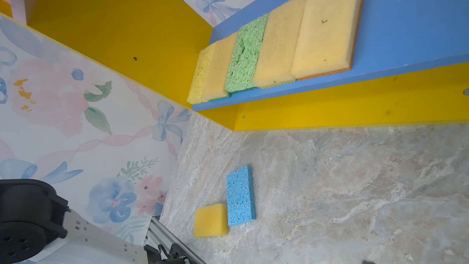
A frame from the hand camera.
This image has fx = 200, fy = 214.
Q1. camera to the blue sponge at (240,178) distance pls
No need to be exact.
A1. 0.49 meters.

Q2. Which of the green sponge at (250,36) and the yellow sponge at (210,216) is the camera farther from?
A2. The yellow sponge.

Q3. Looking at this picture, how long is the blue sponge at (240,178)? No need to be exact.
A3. 0.12 meters.

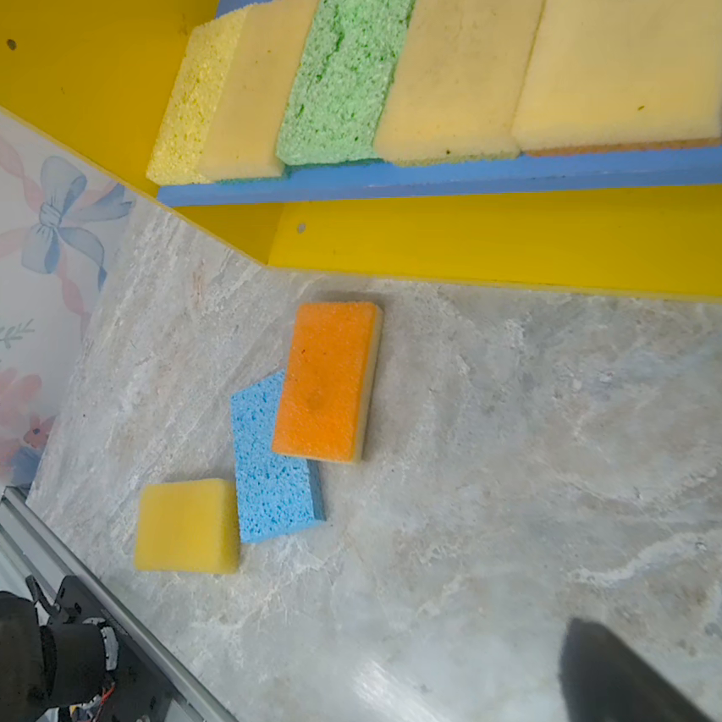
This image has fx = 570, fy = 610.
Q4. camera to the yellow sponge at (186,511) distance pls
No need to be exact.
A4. 0.49 meters.

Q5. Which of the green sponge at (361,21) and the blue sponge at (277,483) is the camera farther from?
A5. The blue sponge.

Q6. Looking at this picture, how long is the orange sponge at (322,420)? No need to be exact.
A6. 0.12 meters.

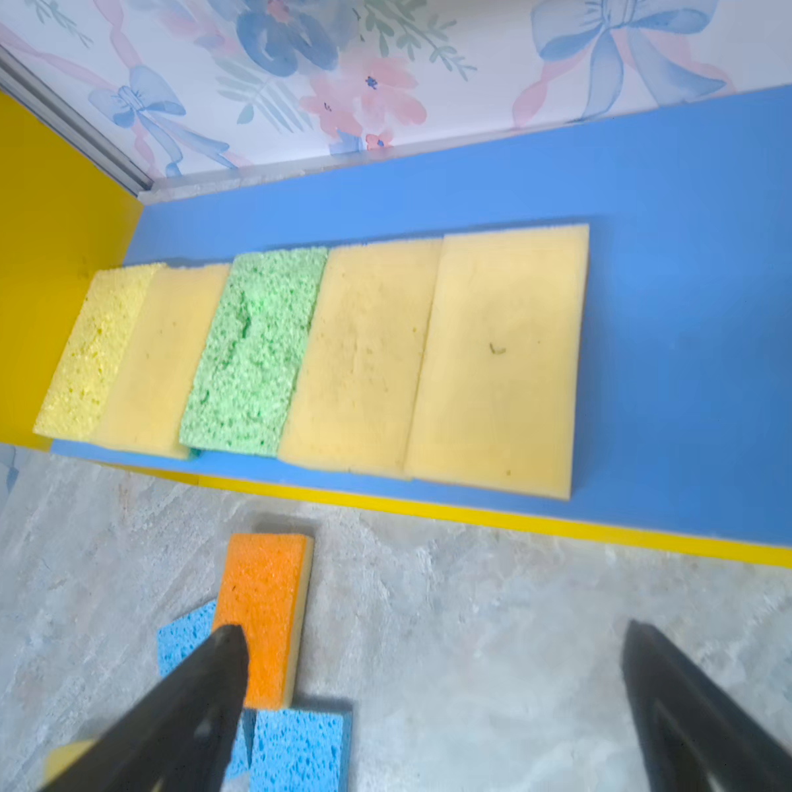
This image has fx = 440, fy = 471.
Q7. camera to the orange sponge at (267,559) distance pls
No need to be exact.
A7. 0.36 meters.

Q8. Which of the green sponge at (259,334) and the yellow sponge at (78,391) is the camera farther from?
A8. The yellow sponge.

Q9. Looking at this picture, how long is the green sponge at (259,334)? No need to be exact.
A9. 0.11 meters.

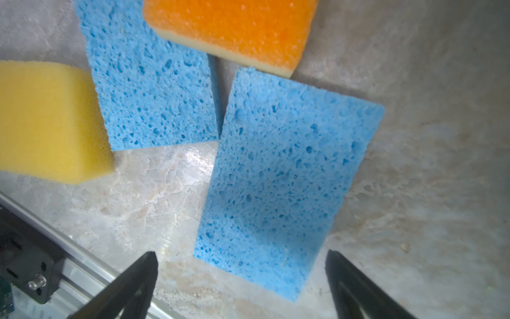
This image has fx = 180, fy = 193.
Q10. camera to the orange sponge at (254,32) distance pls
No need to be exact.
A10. 0.07 meters.

